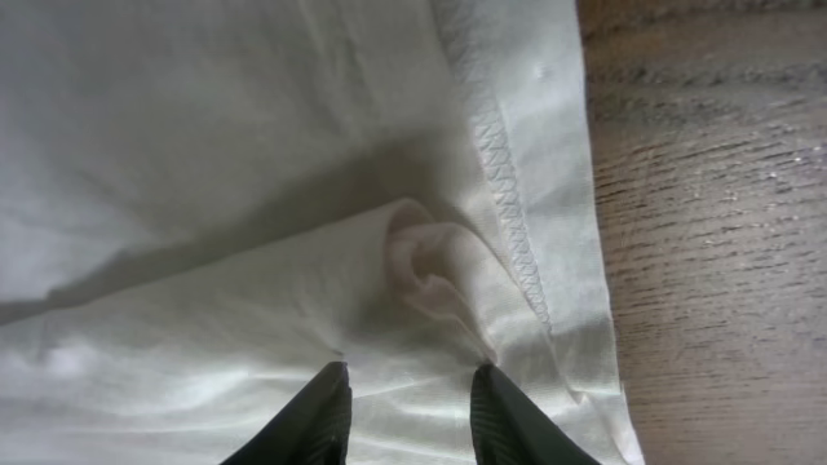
Along the line the hand is pointing, how far ahead of the fingertips does the white cloth at (216, 123) lie?
Answer:
0.014 m.
alignment move for the white cloth at (216, 123)?
Answer:
Left: 0.039 m / up: 0.056 m.
